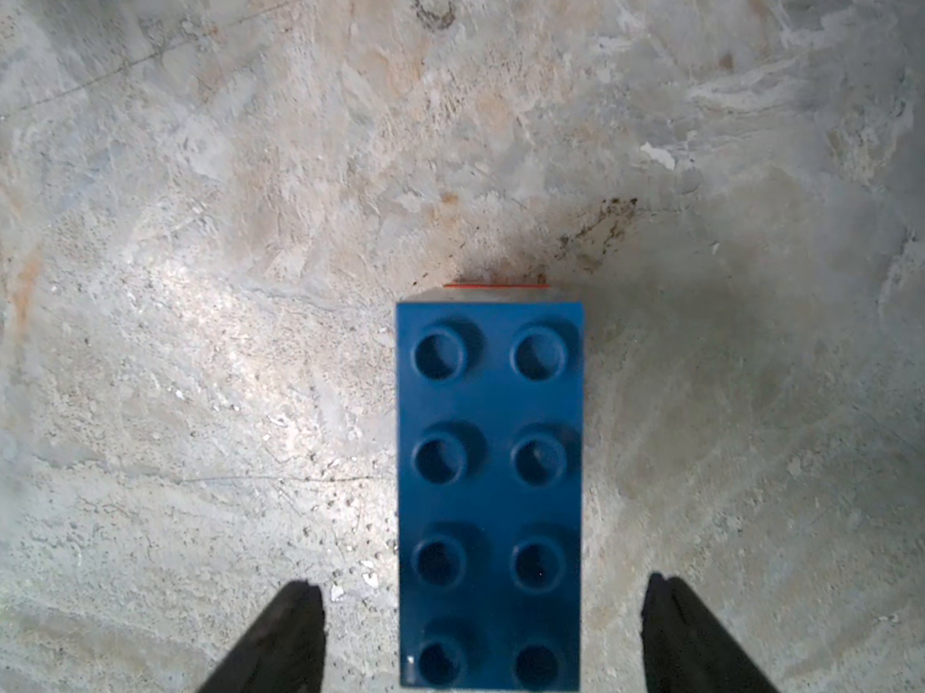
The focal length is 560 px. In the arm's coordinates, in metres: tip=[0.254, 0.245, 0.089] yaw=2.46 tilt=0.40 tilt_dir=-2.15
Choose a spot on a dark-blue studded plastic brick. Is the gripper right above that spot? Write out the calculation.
Dark-blue studded plastic brick: at (487, 361)
Going straight down, the gripper lands at: (474, 590)
Offset right in the picture ~ 0.002 m
Offset up in the picture ~ 0.037 m
Picture right, in the arm's axes = (cos(yaw), sin(yaw)) = (cos(2.46), sin(2.46)) = (-0.777, 0.630)
Picture up, in the arm's axes = (-sin(yaw), cos(yaw)) = (-0.630, -0.777)
Move = offset right * picture right + offset up * picture up = 0.002 * (-0.777, 0.630) + 0.037 * (-0.630, -0.777) = (-0.025, -0.027) m
Target = tip + move = (0.254, 0.245) + (-0.025, -0.027) = (0.229, 0.218) m
Length of the move = sqrt((-0.025)**2 + (-0.027)**2) = 0.037 m
Lined up (within 0.02 m)? 0.037 >= 0.02, so no
